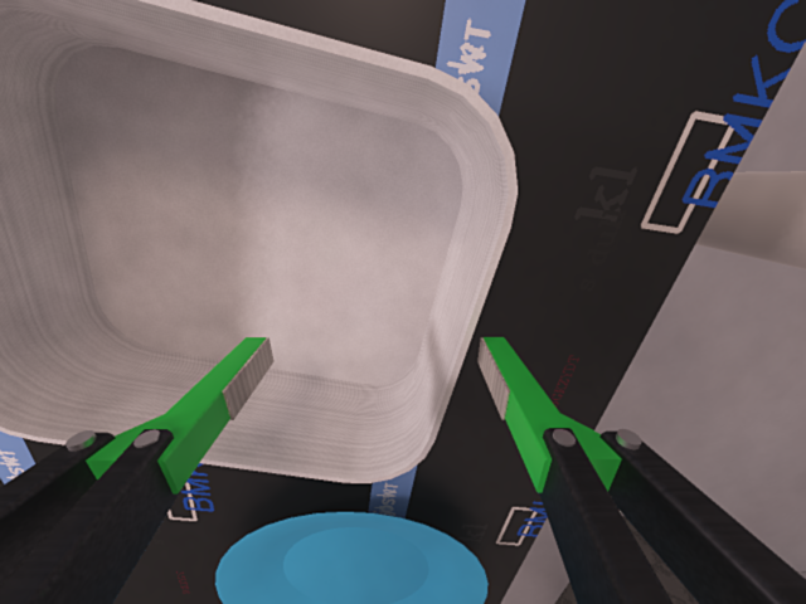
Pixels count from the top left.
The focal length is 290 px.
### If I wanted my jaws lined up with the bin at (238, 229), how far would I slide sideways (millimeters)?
76 millimeters left.

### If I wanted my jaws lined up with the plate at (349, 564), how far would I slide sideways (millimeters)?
40 millimeters left.

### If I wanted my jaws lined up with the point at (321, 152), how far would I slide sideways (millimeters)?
28 millimeters left.

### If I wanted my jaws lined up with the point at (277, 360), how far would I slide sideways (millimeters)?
70 millimeters left.

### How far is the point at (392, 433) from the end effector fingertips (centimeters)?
6.3 centimeters.

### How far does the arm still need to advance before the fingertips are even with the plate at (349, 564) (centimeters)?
5.8 centimeters.

